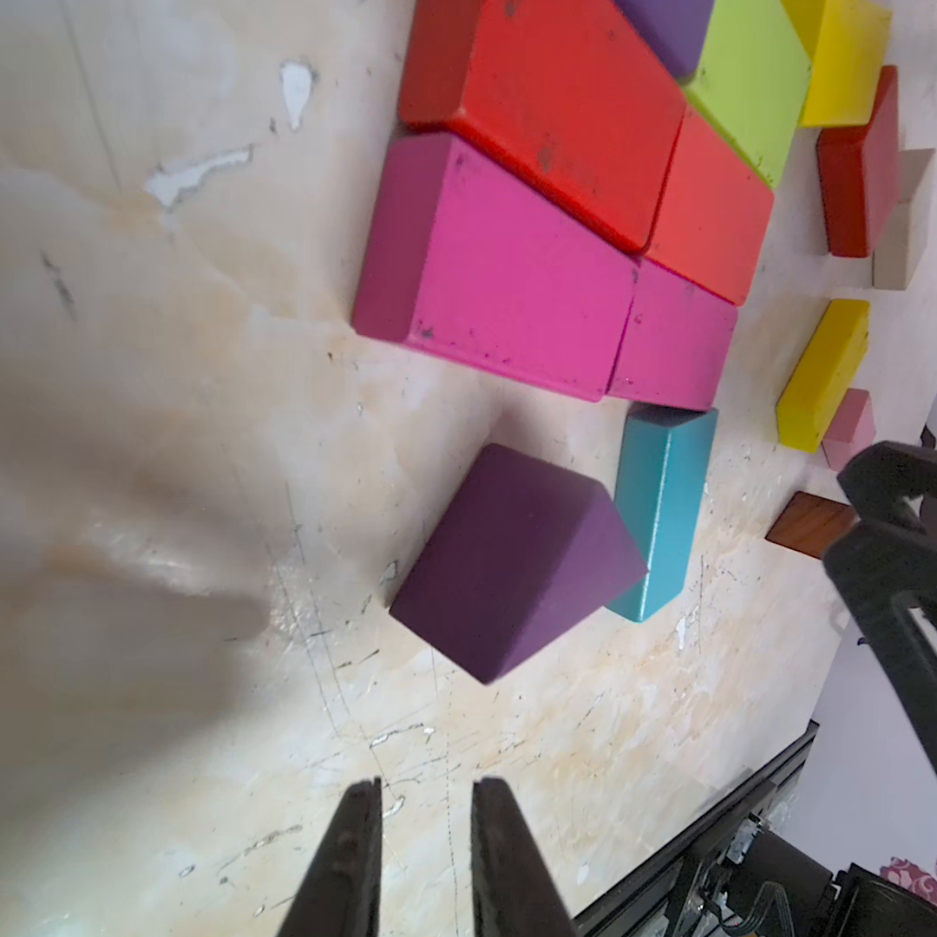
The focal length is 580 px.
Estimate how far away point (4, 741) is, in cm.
7.9
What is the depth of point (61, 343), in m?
0.071
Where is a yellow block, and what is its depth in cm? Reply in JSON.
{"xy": [833, 355], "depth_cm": 25.7}
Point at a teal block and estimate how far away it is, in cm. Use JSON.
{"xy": [665, 435], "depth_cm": 16.1}
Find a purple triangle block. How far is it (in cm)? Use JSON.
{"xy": [532, 554], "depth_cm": 11.0}
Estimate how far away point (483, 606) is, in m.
0.112
